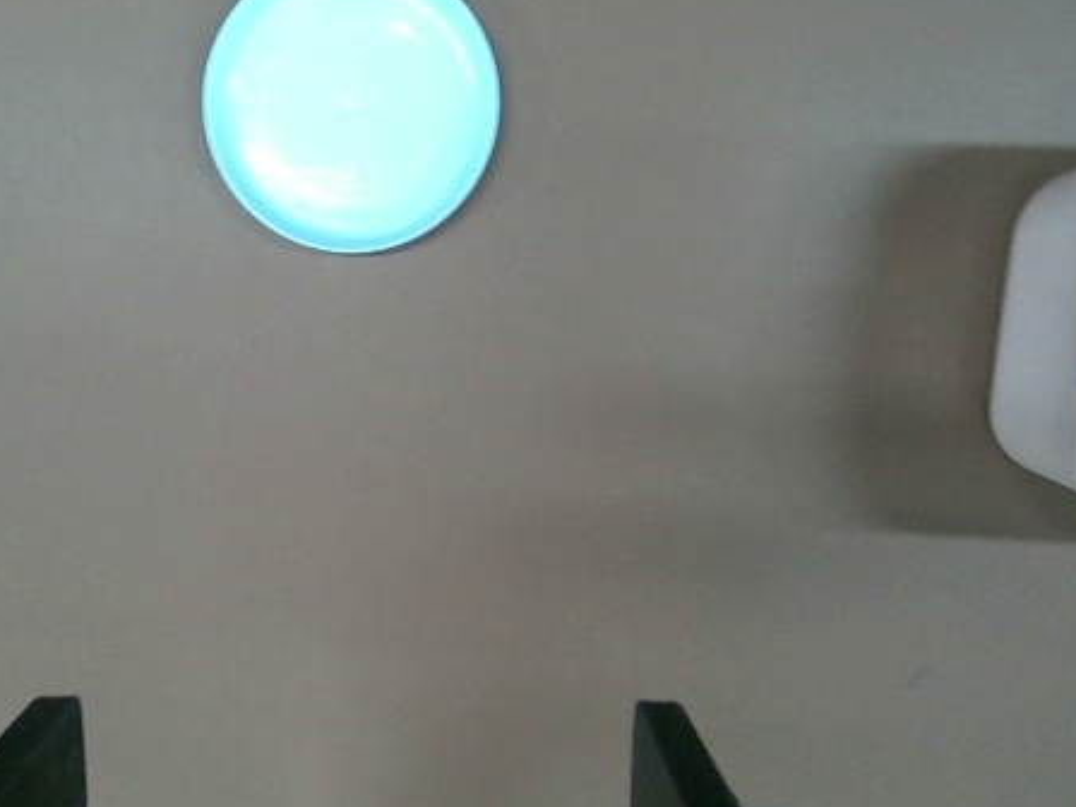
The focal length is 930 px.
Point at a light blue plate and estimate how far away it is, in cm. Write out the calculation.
Location: (351, 73)
Edge pixels: (202, 100), (498, 100)
Span in pixels = 498 - 202 = 296 px
Physical span ≈ 18.6 cm
Distance = focal length * physical span / span in pixels = 930 * 18.6 / 296 = 58.4 cm
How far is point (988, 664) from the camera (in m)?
0.641
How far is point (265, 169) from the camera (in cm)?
59.7
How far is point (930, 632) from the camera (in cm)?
63.9
